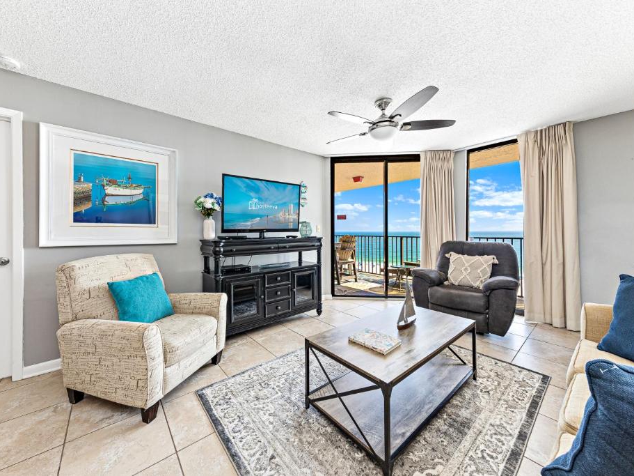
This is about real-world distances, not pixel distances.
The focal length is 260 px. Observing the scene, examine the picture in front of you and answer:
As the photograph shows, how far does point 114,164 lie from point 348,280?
173 inches

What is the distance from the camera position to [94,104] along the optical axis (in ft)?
7.91

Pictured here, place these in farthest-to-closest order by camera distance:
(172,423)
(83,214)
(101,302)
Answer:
(83,214)
(101,302)
(172,423)

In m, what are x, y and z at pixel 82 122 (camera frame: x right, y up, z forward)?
(-2.10, 1.04, 2.36)

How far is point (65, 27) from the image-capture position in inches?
64.6

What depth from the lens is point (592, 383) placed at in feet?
1.85

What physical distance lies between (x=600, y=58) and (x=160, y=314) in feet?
12.7

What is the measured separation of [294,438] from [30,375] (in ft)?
7.53

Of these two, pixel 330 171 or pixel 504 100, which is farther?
pixel 330 171

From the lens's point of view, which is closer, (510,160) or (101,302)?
(101,302)

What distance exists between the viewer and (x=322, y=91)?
7.62 ft

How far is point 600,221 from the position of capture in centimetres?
287

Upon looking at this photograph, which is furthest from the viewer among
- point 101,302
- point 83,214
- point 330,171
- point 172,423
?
point 330,171

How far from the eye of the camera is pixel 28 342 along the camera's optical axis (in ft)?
7.02

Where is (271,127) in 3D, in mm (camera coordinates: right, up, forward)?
(-541, 1325, 3136)

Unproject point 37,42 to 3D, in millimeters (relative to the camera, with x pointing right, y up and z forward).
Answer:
(-1871, 1305, 1764)

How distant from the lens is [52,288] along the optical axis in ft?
7.35

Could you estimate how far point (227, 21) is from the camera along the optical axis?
1577mm

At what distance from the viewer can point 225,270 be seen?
2.84 metres

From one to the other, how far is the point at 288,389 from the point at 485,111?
128 inches

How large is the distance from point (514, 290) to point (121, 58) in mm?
3914

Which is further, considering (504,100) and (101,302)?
(504,100)

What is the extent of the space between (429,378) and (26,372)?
3.17 m
